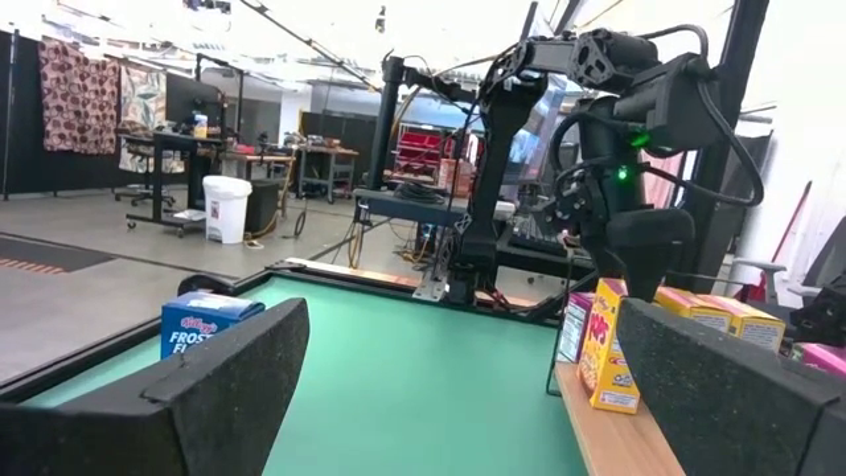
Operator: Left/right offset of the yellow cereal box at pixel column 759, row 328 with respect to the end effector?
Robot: right 0.310 m
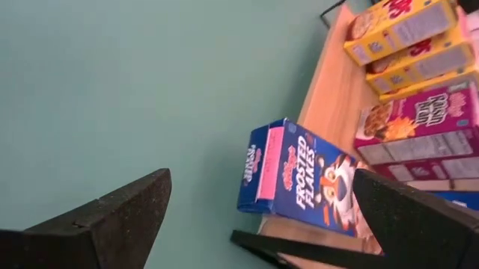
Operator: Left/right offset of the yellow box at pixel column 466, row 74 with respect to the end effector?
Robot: right 0.284 m
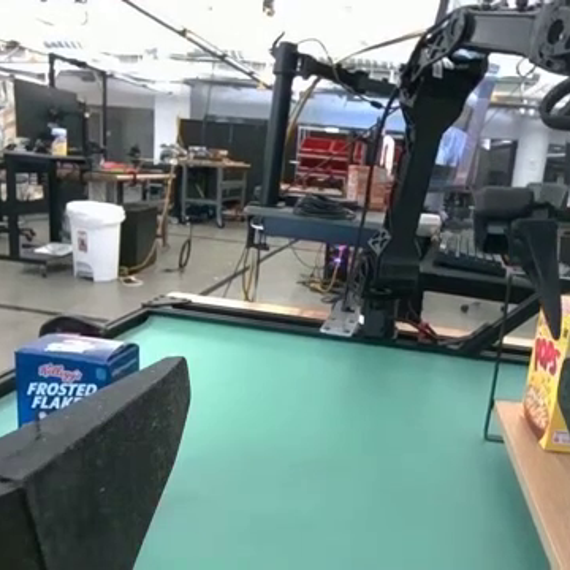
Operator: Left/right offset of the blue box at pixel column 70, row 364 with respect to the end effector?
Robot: left 0.193 m
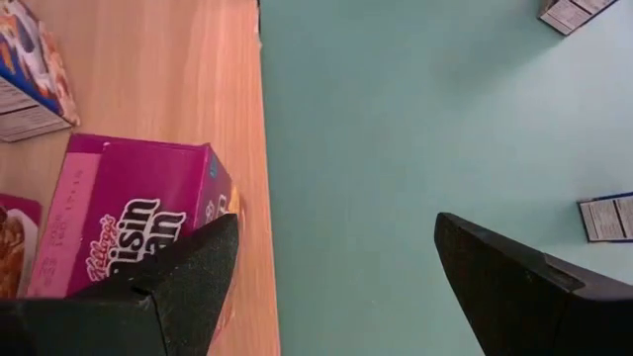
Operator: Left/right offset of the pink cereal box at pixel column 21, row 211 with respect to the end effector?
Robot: left 0.175 m
